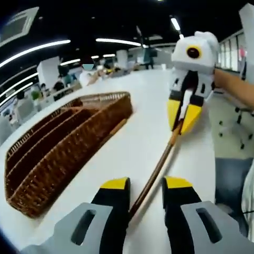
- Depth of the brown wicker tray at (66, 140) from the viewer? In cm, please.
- 15 cm
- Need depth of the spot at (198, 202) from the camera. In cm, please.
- 5 cm
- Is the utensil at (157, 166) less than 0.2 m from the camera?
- yes
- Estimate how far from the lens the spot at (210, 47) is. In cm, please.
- 11 cm
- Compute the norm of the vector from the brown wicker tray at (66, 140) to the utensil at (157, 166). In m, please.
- 0.13 m
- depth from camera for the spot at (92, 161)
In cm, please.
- 17 cm
